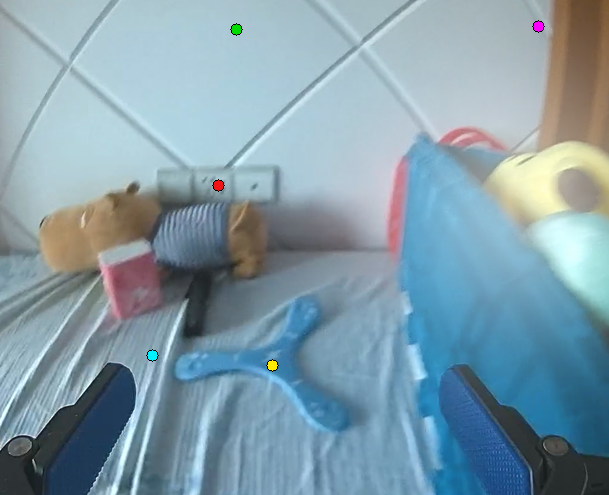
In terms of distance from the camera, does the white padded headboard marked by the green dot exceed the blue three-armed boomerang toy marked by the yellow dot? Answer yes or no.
yes
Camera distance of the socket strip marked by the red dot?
Seen from the camera, the socket strip marked by the red dot lies at a depth of 0.745 m.
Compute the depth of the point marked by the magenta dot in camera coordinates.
The distance between the camera and the point marked by the magenta dot comes out to 0.613 m.
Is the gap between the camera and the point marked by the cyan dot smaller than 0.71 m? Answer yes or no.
yes
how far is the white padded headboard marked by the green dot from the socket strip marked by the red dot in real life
The 3D distance between the socket strip marked by the red dot and the white padded headboard marked by the green dot comes to 0.322 m.
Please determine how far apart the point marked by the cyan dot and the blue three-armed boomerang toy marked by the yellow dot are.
The Euclidean distance from the point marked by the cyan dot to the blue three-armed boomerang toy marked by the yellow dot measures 0.187 m.
